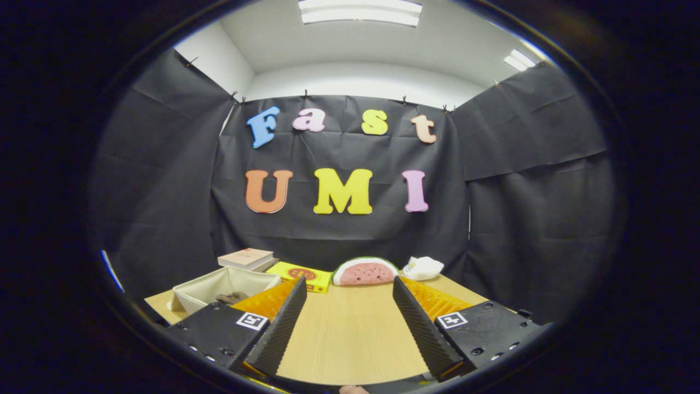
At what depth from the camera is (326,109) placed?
3.918ft

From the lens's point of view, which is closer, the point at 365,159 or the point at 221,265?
the point at 221,265

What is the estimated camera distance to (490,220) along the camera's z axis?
858 millimetres

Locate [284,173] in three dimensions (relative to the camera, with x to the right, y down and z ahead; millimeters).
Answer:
(-474, -206, 1106)

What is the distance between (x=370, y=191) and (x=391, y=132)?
0.53 m

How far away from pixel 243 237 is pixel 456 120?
6.230 ft

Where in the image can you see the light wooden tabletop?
(350, 339)

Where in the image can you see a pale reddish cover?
[245,257]

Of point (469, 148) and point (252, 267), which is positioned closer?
point (252, 267)

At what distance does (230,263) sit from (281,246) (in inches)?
17.85

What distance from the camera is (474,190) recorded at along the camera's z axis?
100.7cm

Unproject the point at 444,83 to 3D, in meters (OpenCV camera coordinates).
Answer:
(0.945, -1.404, 1.260)

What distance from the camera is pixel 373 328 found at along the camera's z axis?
38.1 cm

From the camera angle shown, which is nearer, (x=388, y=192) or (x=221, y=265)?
(x=221, y=265)

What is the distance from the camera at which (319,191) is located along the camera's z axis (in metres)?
1.09

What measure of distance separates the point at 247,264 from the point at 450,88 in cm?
227.0

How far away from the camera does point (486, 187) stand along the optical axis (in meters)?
0.90

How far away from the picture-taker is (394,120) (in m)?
1.20

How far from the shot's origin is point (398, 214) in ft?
3.53
